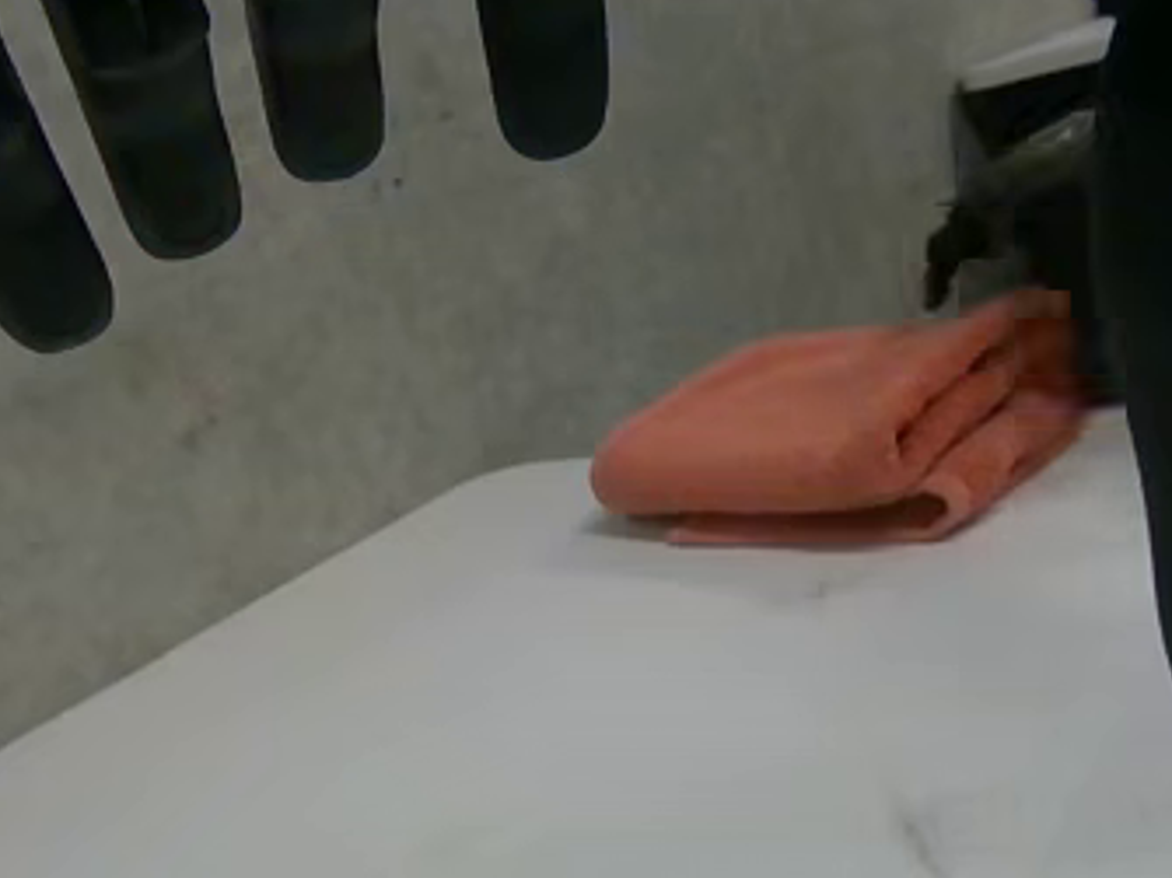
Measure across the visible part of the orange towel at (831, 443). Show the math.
Physical span: about 25.0 cm
Edges: (597, 488), (1078, 396)
Apparent span = sqrt((1078 - 597)^2 + (488 - 396)^2) = 490 px
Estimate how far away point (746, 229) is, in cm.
128.7
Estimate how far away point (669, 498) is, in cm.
70.6
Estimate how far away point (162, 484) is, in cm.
79.1
